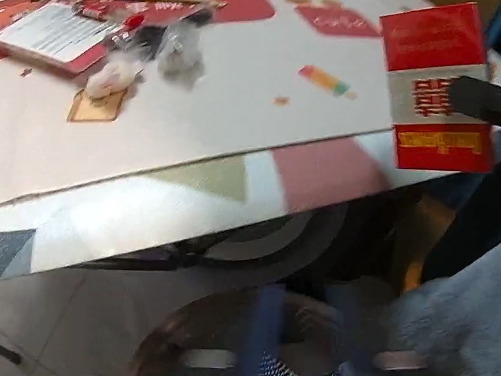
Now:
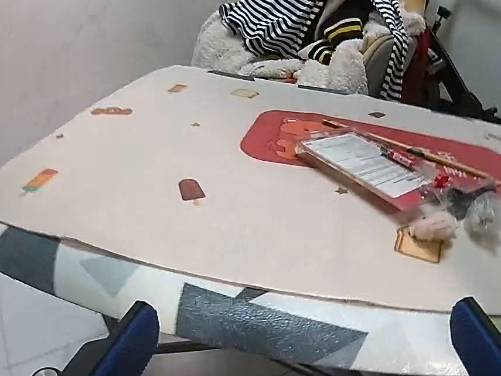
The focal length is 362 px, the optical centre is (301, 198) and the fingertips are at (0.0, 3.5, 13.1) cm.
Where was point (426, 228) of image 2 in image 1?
[94, 84]
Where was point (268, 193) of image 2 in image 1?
out of view
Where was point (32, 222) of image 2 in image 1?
out of view
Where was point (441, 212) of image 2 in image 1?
[118, 59]
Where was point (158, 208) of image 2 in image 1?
out of view
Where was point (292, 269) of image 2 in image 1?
out of view
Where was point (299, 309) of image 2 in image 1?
out of view
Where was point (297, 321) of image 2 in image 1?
out of view
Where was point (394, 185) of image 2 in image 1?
[76, 46]
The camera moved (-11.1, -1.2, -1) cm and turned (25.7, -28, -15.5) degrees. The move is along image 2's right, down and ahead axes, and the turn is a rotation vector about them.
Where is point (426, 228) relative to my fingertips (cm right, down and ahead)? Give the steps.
Same point in image 1: (94, 84)
Lens distortion: too large to triangulate
Depth ≈ 28.4 cm
Right of the camera ≈ 10.3 cm
Down from the camera ≈ 2.5 cm
Offset = (right, down, depth) - fingertips = (10.3, 2.5, 28.4) - (0.0, 3.5, 13.1) = (10.3, -1.0, 15.3) cm
Would closing now pinch that exact spot? no
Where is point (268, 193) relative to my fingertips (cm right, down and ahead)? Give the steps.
Same point in image 1: out of view, so can't triangulate
Depth ≈ 32.3 cm
Right of the camera = (x - centre x) * depth / focal length = (268 - 301) * 32.3 / 362 = -2.9 cm
Down from the camera = (y - centre y) * depth / focal length = (193 - 198) * 32.3 / 362 = -0.4 cm
Offset = (right, down, depth) - fingertips = (-2.9, -0.4, 32.3) - (0.0, 3.5, 13.1) = (-2.9, -3.9, 19.2) cm
Would closing now pinch that exact spot? no
